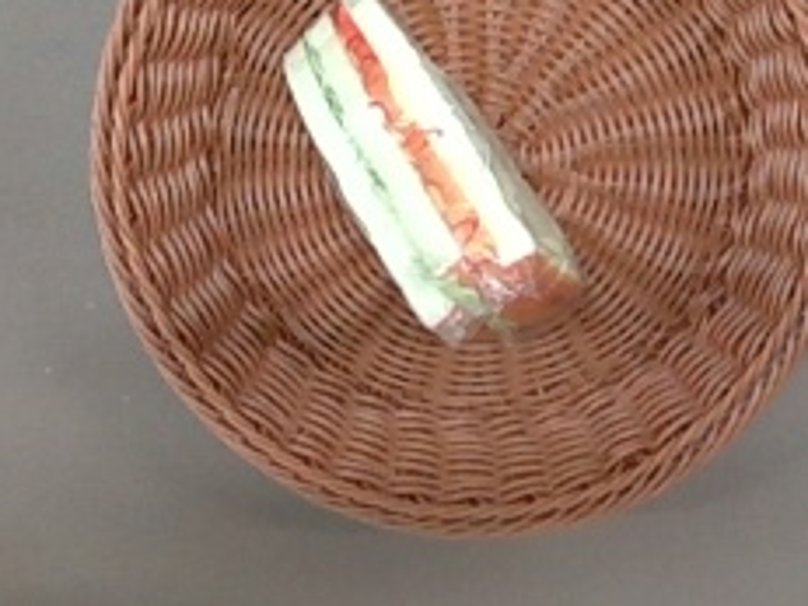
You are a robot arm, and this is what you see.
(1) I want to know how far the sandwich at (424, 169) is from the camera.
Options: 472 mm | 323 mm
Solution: 472 mm
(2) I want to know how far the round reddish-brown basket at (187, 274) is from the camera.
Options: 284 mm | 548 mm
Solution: 548 mm
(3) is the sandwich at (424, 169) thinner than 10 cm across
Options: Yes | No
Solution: Yes
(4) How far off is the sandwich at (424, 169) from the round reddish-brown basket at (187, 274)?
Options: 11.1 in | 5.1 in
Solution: 5.1 in
